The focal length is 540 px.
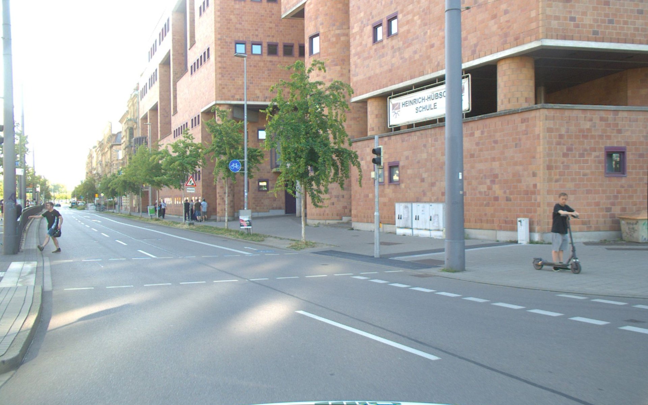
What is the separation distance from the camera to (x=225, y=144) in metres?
28.8

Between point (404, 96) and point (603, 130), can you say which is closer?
point (603, 130)

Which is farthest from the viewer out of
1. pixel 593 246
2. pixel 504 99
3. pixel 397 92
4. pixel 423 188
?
pixel 397 92

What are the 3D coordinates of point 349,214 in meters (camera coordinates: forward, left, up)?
(31.23, -1.13, -0.86)

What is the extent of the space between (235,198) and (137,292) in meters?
35.5

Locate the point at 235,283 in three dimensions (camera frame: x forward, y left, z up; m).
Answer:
(11.76, 2.03, -1.73)

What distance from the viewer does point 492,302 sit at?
925 centimetres

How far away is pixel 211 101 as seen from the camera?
41318mm

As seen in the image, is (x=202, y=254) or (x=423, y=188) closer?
(x=202, y=254)

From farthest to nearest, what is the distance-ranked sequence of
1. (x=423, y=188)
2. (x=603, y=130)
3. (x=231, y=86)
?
(x=231, y=86)
(x=423, y=188)
(x=603, y=130)

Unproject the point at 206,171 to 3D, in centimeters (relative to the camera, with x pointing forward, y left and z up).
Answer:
(3895, 880, 186)

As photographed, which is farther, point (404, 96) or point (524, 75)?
point (404, 96)

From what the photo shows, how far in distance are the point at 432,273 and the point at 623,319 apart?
574 centimetres

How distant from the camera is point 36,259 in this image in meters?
17.1

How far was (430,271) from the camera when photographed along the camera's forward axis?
13.7 meters

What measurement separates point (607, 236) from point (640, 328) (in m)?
13.1

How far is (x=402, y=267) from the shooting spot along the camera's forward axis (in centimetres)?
1465

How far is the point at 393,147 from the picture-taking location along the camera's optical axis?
2565 centimetres

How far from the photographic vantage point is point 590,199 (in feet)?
61.6

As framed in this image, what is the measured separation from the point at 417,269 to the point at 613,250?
21.9 ft

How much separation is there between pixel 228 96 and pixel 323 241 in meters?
19.8

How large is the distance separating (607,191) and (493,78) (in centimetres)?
660

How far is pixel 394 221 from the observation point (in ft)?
84.0
